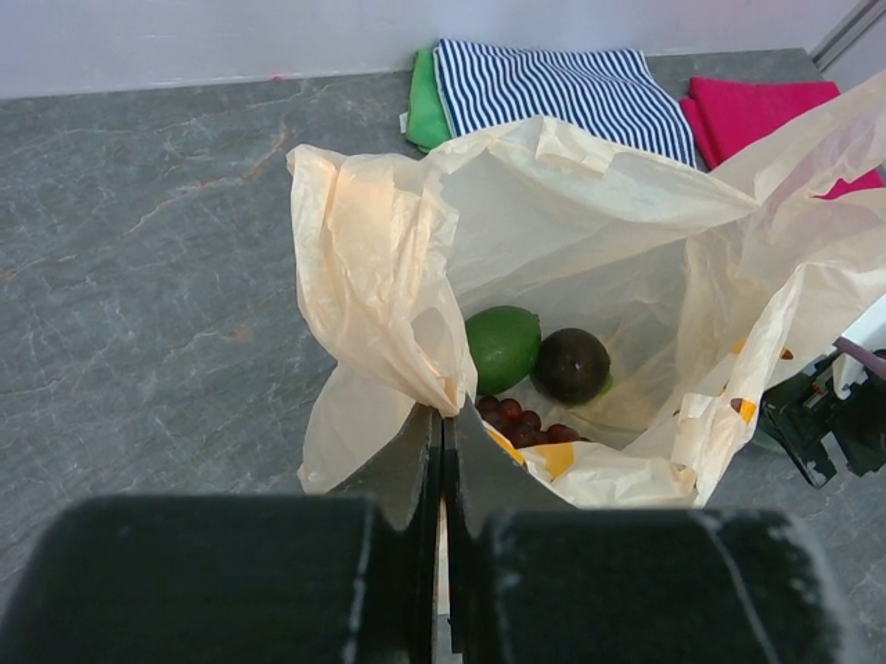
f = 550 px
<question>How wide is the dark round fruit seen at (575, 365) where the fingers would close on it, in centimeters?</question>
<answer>Something like 6.2 cm.</answer>
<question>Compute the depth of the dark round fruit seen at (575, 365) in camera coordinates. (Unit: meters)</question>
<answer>I'd say 0.435 m.</answer>
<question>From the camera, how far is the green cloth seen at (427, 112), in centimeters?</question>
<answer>54.9 cm or so.</answer>
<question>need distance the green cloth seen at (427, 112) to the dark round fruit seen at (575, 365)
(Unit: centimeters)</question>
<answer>approx 30.1 cm</answer>
